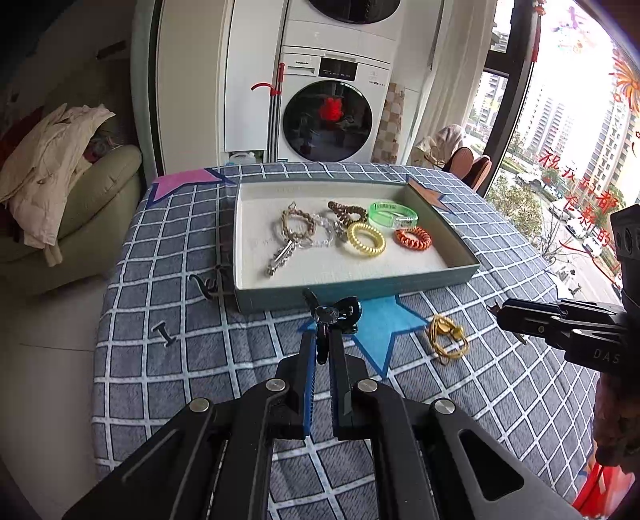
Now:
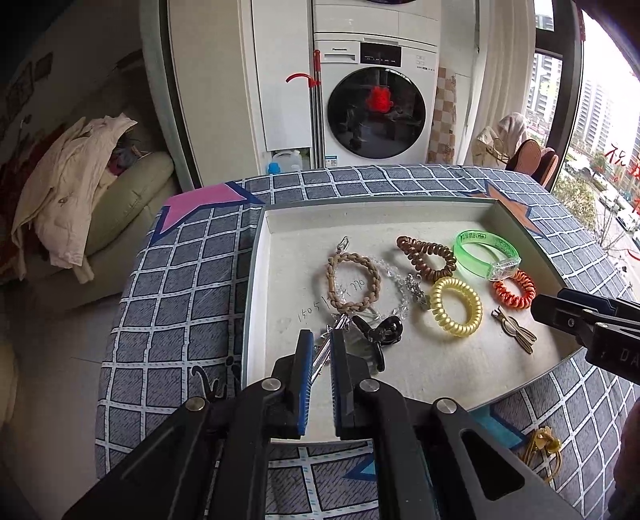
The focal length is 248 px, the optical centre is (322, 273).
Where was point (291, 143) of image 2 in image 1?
[247, 145]
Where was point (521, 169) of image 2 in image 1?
[453, 171]
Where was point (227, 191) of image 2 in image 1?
[206, 174]
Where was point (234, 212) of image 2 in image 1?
[213, 188]
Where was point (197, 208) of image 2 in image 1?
[183, 185]
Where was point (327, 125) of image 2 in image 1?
[282, 131]
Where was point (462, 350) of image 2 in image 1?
[371, 263]
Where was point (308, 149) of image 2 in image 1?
[262, 152]
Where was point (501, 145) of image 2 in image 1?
[438, 152]
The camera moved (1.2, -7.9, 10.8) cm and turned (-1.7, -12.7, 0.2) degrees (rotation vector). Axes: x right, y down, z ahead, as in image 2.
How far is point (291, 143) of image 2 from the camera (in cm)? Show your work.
Same point in image 1: (247, 145)
Lens distortion: too large to triangulate
Estimated depth ≈ 111.9 cm
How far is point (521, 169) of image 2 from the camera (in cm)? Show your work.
Same point in image 1: (453, 171)
Lens distortion: too large to triangulate
Estimated depth ≈ 64.7 cm
